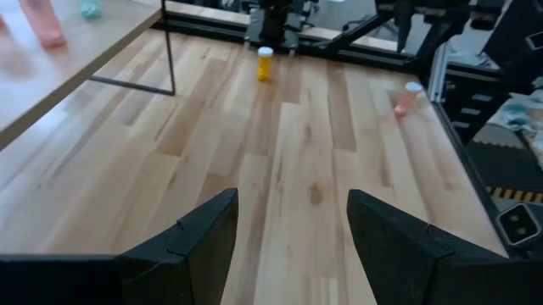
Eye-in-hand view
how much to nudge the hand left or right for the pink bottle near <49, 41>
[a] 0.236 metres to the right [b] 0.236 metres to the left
b
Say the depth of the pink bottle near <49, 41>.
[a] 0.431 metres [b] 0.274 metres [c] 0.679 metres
b
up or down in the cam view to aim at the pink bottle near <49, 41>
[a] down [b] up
b
